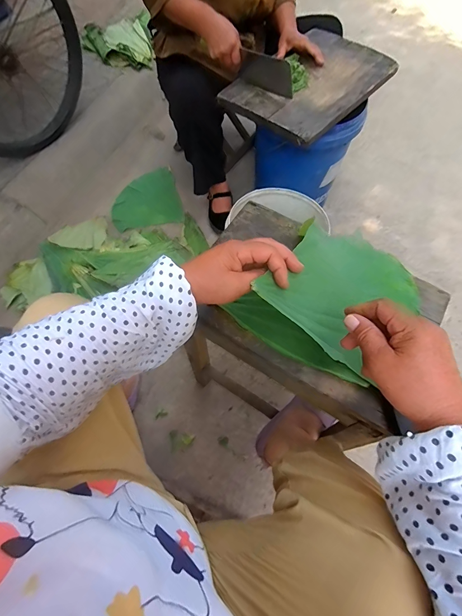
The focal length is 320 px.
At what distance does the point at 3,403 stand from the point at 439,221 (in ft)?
4.456

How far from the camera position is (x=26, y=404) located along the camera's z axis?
29.7 cm

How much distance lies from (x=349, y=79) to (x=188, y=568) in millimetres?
1113

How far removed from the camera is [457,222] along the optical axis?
1142 millimetres

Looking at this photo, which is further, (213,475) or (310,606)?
(213,475)

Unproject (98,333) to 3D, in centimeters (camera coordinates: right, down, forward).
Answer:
(-13.6, 2.6, 32.6)

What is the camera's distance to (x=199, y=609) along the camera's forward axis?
0.253 metres

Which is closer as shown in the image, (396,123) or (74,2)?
(396,123)

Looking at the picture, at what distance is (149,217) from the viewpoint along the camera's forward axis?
46.66 inches

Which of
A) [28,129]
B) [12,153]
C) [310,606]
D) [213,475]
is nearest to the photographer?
[310,606]

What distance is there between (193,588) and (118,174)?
4.368 feet

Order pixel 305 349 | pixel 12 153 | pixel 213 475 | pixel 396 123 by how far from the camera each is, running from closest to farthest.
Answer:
1. pixel 305 349
2. pixel 213 475
3. pixel 12 153
4. pixel 396 123

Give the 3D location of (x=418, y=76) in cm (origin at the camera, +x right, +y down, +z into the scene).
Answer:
(100.4, -124.1, 170.5)

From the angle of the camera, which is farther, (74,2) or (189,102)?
(74,2)

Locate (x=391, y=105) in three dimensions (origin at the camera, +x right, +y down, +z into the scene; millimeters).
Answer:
(794, -999, 1570)

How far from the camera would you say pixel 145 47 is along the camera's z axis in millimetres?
1513

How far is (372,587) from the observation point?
244 mm

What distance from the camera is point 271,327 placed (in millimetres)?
465

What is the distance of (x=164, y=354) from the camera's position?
0.415 metres

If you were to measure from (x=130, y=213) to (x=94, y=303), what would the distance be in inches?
37.48

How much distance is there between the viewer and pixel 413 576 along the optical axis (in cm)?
23.5

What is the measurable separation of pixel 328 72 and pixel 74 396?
1.029 meters

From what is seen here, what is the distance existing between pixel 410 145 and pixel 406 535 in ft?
5.439
